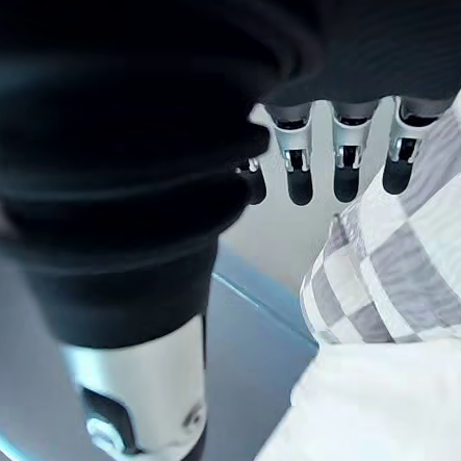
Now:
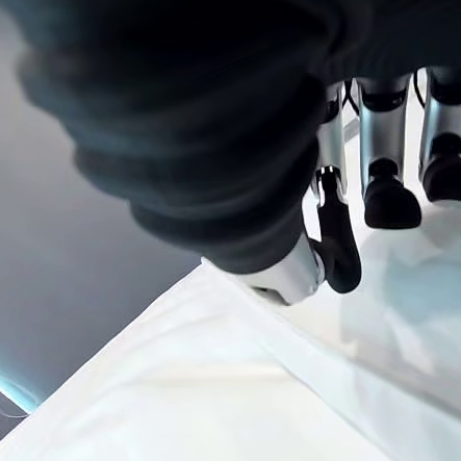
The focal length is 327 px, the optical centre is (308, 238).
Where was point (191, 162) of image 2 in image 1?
on the gripper
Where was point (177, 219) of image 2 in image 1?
on the gripper
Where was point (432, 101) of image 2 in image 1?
moved
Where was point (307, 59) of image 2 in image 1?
on the gripper
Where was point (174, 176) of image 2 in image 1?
on the gripper
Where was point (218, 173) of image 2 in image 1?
on the gripper
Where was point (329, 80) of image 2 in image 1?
on the gripper
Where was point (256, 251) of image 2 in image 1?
on the gripper
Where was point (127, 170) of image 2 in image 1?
on the gripper
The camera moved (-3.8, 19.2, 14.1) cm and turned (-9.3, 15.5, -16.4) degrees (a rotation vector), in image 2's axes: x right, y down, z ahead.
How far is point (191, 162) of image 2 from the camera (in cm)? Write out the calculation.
In image 1: it moves with the camera, so can't triangulate
Depth by eye ≈ 6.2 cm
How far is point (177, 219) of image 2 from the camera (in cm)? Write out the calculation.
In image 1: it moves with the camera, so can't triangulate
Depth by eye ≈ 7.7 cm
